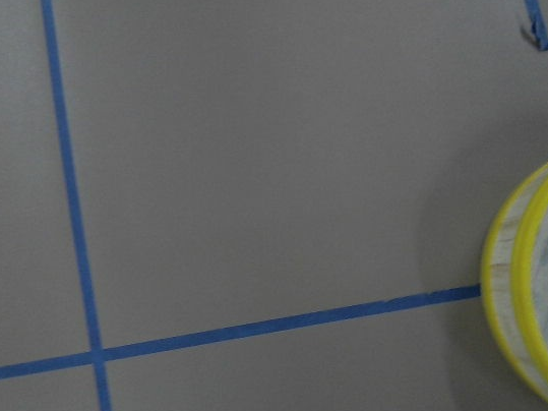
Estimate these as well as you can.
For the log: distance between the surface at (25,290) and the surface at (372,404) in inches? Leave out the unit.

11.6

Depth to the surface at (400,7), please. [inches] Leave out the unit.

15.6

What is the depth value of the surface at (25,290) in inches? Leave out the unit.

15.4

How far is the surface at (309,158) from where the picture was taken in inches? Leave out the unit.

15.2

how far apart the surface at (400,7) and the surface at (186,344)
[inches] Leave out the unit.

12.8

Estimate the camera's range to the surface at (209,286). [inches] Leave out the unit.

14.9

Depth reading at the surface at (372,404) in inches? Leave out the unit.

14.0

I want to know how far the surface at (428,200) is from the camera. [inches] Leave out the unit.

14.7

